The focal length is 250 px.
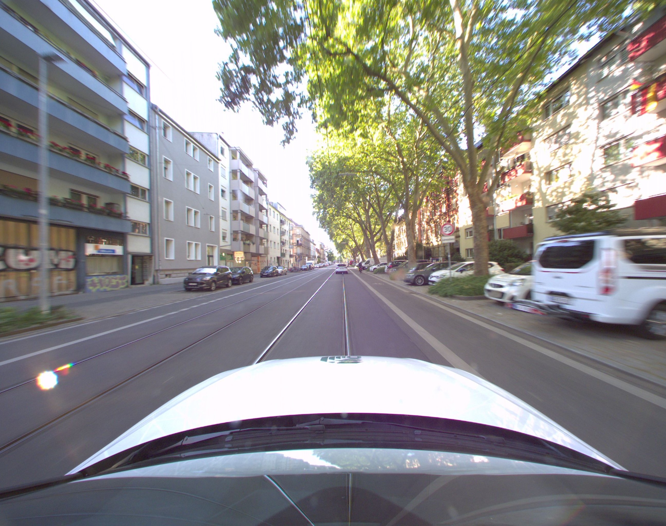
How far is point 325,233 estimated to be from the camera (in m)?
65.3

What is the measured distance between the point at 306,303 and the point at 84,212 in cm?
1468

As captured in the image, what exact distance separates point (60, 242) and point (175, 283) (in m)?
8.00

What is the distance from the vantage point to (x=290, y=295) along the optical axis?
38.3ft

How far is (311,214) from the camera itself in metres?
55.2

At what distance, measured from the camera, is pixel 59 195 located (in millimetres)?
14139

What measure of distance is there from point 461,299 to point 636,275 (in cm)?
526

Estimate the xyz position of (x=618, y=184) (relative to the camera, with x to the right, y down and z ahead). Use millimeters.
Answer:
(17187, -4671, 15274)

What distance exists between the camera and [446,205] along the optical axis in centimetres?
3923

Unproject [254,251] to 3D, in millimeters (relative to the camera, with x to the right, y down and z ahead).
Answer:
(-12942, -1527, 38925)

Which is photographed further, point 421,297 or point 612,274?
point 421,297

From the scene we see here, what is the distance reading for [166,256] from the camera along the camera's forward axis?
71.9ft

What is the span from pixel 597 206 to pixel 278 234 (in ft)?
175

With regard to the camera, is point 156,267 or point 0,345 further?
point 156,267

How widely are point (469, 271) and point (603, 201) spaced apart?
12.5 m

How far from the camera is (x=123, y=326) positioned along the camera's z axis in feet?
22.1

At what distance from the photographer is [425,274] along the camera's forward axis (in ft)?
52.4

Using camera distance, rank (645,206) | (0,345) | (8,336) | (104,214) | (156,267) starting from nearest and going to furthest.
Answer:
(0,345) → (8,336) → (645,206) → (104,214) → (156,267)

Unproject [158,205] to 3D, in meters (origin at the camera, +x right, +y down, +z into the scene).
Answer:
(-14.62, -4.54, 20.35)

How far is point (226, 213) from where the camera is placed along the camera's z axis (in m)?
32.9

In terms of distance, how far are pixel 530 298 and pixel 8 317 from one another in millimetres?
13426

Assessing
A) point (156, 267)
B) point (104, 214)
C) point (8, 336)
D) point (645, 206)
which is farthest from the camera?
point (156, 267)
